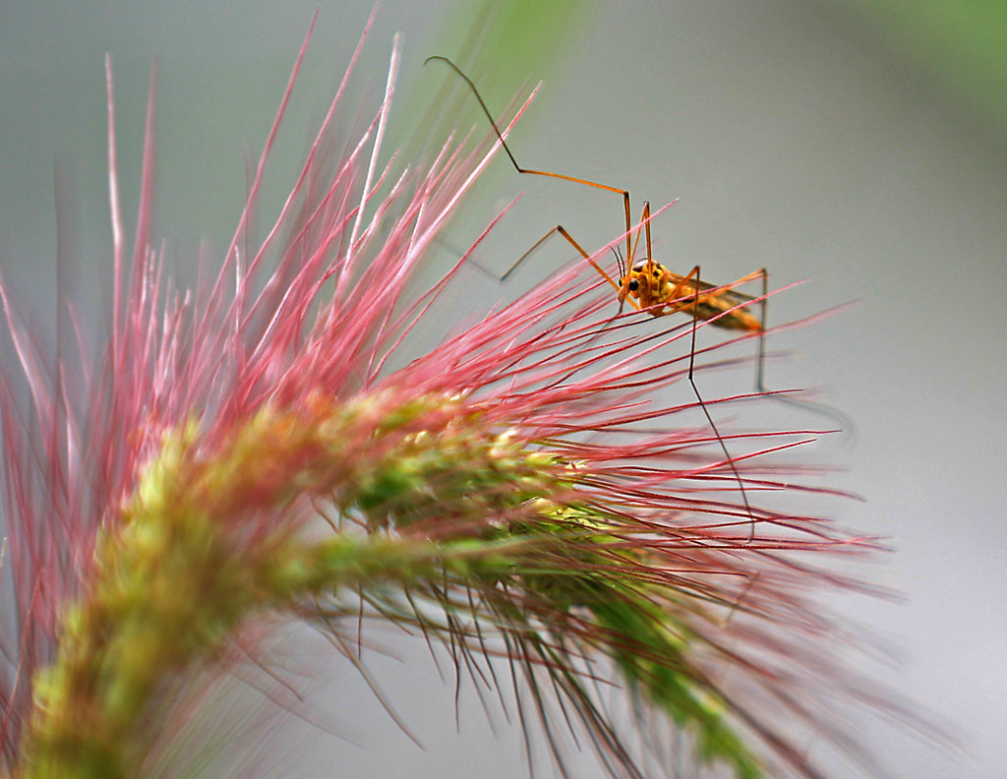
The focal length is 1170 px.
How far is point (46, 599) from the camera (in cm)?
6.1
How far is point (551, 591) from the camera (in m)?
0.067
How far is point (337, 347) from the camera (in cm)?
6.4
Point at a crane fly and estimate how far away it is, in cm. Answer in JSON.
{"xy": [658, 281], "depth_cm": 9.1}
